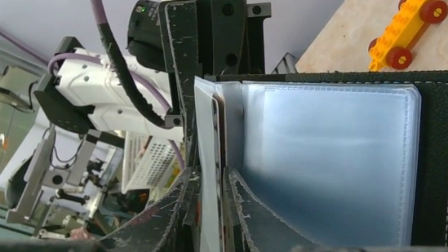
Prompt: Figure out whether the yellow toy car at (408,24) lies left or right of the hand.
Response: The answer is right.

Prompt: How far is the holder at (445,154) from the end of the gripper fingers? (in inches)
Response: 3.4 in.

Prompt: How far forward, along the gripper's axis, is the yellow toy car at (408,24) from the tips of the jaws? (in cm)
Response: 28.6 cm forward.

